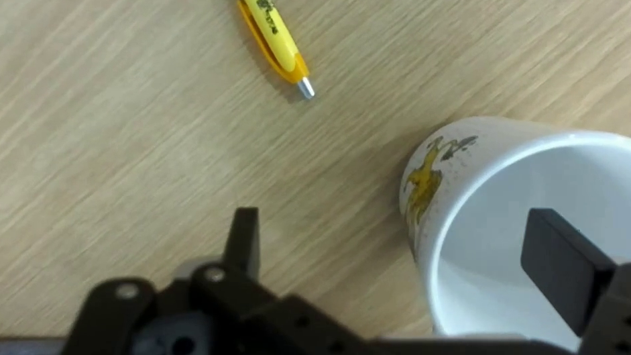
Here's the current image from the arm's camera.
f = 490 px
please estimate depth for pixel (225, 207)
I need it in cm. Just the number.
24.6
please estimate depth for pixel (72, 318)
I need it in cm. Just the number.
25.4
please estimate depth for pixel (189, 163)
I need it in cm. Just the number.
23.8
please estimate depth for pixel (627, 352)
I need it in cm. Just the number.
8.6
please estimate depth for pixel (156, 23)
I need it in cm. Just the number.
21.9
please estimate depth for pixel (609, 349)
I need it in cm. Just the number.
8.6
